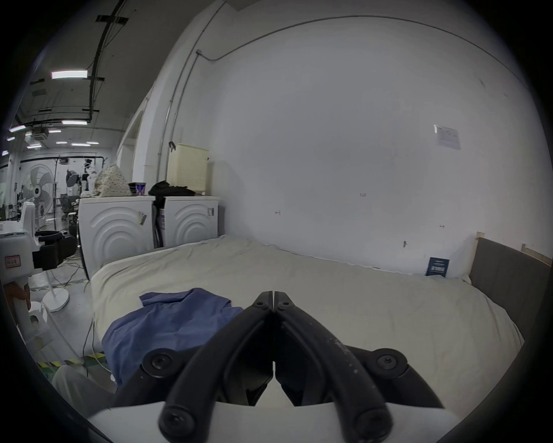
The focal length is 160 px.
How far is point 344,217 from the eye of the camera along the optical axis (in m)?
1.071

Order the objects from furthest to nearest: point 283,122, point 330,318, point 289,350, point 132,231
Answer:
point 283,122 > point 132,231 > point 330,318 > point 289,350

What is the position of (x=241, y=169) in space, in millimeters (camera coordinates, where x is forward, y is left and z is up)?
(1498, 341, 501)

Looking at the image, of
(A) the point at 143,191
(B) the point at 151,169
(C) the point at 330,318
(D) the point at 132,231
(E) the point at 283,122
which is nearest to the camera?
(C) the point at 330,318

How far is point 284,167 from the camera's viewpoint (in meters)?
1.264

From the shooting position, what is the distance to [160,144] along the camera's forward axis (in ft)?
5.093

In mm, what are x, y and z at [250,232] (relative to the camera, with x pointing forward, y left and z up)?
(1496, 246, -98)

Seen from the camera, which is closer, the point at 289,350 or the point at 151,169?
the point at 289,350

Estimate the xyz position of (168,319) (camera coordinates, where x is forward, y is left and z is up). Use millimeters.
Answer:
(358, 321, -290)

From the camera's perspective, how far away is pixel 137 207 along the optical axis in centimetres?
82.9

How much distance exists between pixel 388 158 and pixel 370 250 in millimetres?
636

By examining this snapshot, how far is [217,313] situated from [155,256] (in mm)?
604

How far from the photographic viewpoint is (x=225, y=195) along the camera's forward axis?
1.630 metres

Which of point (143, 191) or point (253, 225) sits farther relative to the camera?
point (253, 225)

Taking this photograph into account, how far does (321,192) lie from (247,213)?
70.6 centimetres

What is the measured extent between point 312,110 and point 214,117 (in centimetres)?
128.5

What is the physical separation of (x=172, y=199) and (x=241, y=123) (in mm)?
1013

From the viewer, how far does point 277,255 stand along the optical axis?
1030 mm

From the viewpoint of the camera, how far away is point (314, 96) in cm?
105.8

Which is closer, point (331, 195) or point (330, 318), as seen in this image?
point (330, 318)

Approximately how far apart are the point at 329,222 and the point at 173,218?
117.1 cm

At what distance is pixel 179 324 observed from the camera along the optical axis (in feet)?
1.181

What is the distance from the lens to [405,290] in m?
0.588
